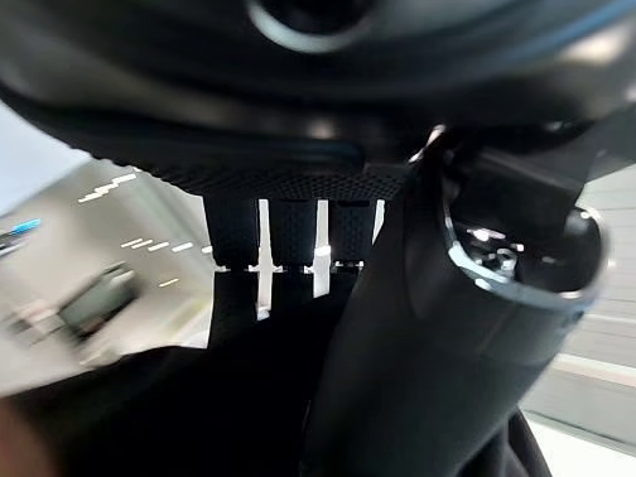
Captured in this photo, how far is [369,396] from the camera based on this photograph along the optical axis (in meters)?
0.079

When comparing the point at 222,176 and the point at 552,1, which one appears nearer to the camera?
the point at 552,1

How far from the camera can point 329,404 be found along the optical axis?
0.087m

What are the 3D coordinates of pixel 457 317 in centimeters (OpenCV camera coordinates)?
(2.5, 1.4, 6.6)

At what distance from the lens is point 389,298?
0.070m

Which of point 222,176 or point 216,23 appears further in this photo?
point 222,176

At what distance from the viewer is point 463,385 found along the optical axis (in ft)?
0.237

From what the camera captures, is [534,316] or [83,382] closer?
[534,316]

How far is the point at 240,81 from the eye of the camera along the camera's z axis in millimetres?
60

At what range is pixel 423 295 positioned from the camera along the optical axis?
66mm

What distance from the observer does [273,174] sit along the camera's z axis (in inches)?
3.63

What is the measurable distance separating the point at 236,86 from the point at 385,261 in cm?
3.7

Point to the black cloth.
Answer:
(223,462)

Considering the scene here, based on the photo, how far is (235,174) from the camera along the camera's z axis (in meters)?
0.091

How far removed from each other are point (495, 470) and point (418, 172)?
0.075 m

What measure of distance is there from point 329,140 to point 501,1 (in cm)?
2.8

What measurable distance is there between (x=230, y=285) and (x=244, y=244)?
0.70 inches

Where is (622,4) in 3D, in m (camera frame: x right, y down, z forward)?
(0.036, -0.028, 0.047)
